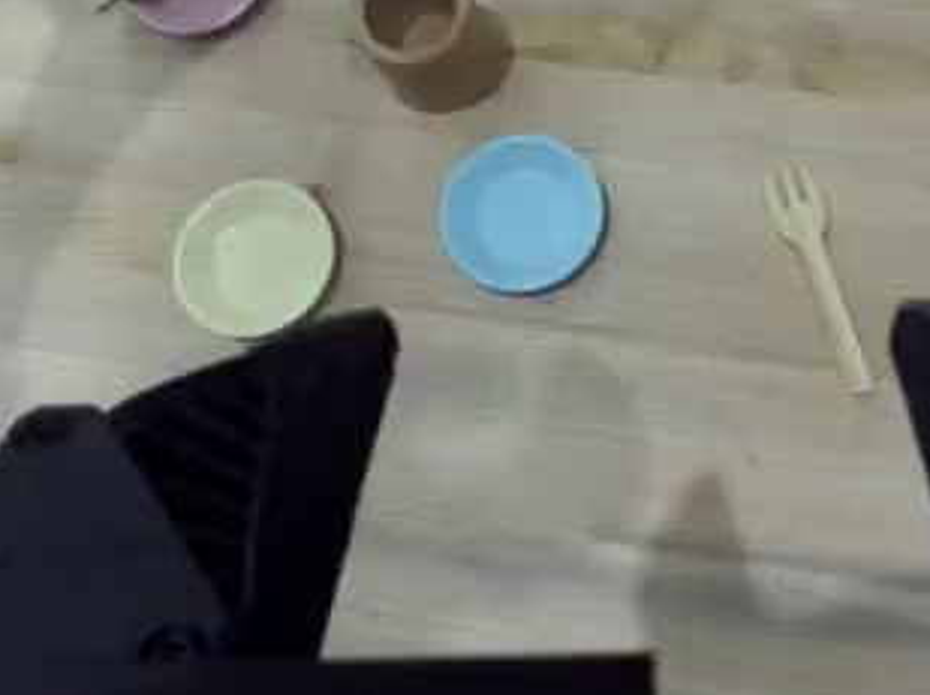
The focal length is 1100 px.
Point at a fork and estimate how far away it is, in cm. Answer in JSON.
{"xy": [796, 206], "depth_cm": 52.1}
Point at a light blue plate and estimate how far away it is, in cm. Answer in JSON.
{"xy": [522, 203], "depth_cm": 53.2}
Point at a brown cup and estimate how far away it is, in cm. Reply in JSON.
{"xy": [434, 43], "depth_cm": 50.1}
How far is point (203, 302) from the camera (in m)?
0.529
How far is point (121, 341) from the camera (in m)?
0.537
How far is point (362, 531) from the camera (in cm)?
50.0
